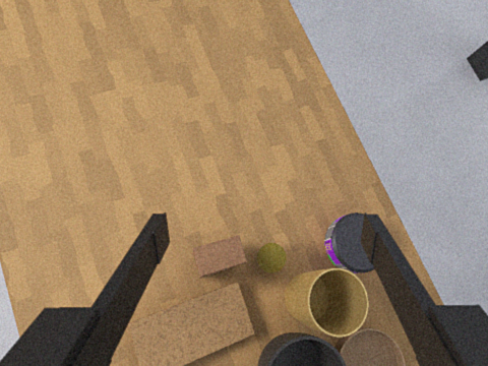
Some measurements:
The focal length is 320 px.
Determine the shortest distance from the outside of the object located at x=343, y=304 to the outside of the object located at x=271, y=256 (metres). 0.022 metres
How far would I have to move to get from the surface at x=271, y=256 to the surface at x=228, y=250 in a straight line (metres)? 0.085 metres
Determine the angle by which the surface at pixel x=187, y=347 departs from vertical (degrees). 90°
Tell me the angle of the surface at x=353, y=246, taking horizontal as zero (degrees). 0°
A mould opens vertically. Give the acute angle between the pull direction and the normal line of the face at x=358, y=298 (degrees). 90°
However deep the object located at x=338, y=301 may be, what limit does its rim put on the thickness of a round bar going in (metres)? 0.067 metres
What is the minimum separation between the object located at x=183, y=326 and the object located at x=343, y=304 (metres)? 0.052 metres
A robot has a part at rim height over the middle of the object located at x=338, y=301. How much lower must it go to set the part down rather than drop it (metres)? 0.106 metres
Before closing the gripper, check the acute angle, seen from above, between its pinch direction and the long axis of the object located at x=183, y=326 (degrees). 20°
